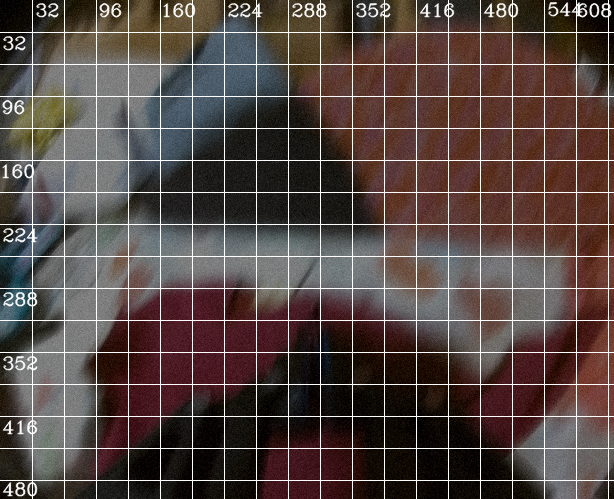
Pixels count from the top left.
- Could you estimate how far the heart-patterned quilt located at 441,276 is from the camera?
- Estimated at 275 millimetres.
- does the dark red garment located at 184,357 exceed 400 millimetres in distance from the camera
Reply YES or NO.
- NO
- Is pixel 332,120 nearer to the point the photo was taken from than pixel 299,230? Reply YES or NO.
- YES
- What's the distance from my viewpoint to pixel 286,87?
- I'd say 290 millimetres.
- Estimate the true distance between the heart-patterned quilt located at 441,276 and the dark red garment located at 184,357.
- I get 317 millimetres.
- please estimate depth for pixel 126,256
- Somewhere near 364 millimetres.
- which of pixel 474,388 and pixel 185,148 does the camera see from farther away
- That's pixel 185,148.
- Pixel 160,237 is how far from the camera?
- Around 409 millimetres.
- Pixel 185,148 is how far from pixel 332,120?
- About 310 millimetres.
